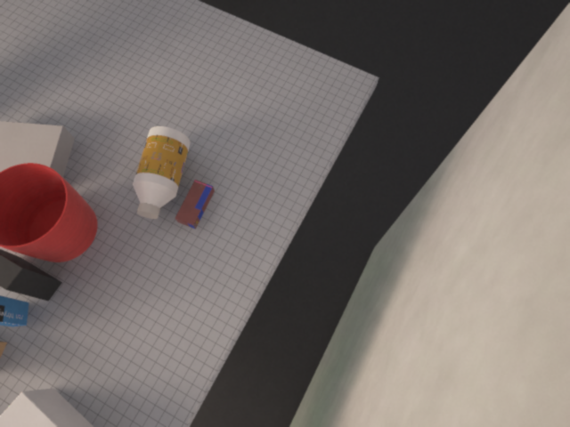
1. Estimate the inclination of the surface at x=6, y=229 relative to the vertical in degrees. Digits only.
4
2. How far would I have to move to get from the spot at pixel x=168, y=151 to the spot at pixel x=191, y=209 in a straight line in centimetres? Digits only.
9
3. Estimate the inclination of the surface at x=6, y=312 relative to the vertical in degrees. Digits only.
0
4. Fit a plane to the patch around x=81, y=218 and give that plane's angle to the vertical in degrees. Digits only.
4
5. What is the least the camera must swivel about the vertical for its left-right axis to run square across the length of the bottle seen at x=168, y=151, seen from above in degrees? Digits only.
8
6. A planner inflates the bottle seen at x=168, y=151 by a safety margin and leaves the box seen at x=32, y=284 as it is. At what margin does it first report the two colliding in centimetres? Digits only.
14
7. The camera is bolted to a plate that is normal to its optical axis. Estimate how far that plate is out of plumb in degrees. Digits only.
70
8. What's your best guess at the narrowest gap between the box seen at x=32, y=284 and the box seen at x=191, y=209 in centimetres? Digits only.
18
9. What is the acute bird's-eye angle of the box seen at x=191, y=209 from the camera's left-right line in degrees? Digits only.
68
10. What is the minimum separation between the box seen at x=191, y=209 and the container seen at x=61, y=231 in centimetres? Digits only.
12
